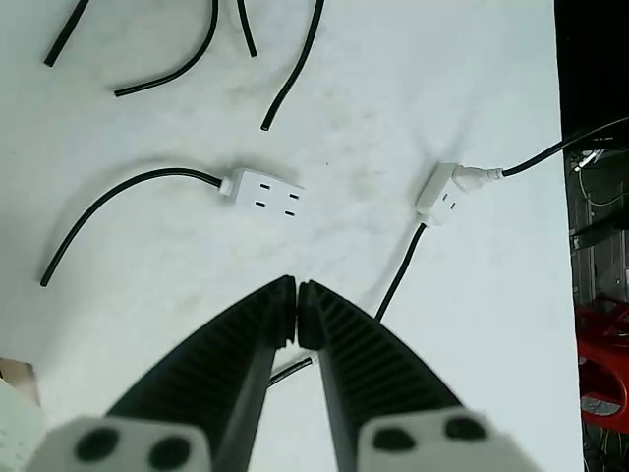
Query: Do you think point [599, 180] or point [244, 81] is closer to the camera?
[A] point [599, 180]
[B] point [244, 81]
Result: [B] point [244, 81]
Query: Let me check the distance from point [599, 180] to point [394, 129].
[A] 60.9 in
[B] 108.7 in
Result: [A] 60.9 in
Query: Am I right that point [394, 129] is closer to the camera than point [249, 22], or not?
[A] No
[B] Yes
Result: [A] No
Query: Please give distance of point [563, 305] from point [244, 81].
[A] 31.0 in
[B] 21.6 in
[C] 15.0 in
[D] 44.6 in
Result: [C] 15.0 in
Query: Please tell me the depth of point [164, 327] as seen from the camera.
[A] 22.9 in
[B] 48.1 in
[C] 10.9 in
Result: [C] 10.9 in
